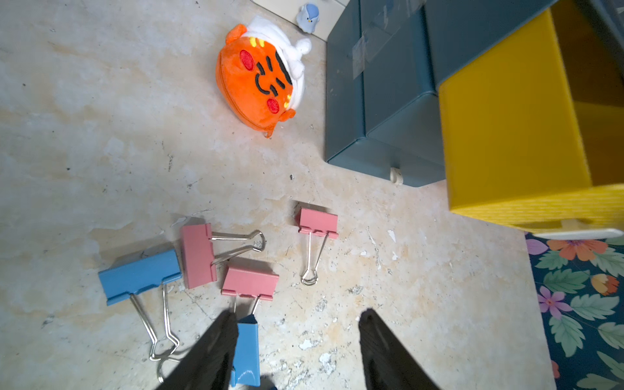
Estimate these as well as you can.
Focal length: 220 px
distance from camera to the spot at (516,223) ... 17 cm.
additional distance the spot at (301,113) beyond the spot at (73,230) ... 13 cm.
the spot at (137,374) vs the spot at (111,80) nearer ... The spot at (137,374).
distance camera to the spot at (412,58) ... 19 cm.
camera range to the spot at (107,194) ... 19 cm.
